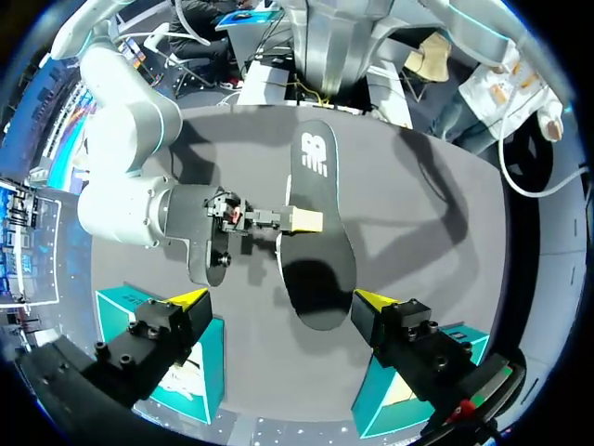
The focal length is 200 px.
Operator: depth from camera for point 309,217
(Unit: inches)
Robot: 8.6 inches
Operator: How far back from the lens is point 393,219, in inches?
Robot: 18.0 inches
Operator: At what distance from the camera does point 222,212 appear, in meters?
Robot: 0.166 meters
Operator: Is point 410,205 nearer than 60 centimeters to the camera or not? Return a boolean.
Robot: True
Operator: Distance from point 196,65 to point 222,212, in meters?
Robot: 1.908 meters
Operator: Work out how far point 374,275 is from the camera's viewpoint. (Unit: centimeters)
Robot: 44.3 centimeters
